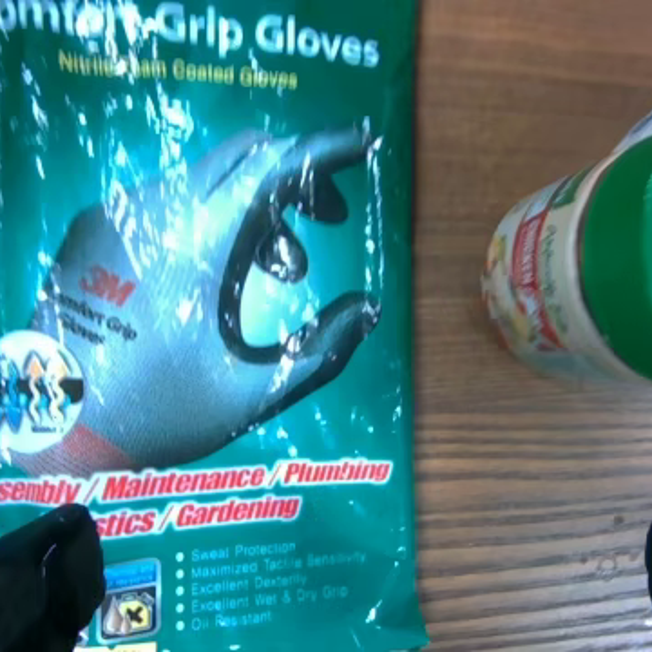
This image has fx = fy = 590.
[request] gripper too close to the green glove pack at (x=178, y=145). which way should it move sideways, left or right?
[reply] right
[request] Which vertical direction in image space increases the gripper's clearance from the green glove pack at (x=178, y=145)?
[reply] down
